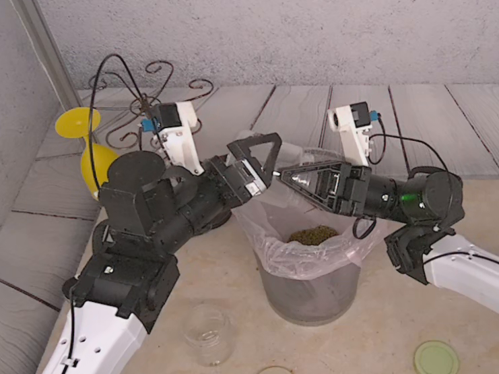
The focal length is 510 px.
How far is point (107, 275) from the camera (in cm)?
50.4
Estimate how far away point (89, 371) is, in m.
0.447
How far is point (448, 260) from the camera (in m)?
0.639
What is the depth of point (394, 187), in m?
0.679
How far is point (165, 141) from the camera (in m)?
0.592
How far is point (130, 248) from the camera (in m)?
0.528
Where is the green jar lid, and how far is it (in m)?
(434, 360), 0.926 m
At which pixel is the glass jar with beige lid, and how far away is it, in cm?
(211, 341), 86.7 cm
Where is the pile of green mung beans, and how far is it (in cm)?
(320, 233), 102.8 cm
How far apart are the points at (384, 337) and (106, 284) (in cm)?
59.5
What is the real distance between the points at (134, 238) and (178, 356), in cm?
49.5
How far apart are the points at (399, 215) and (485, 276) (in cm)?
14.0
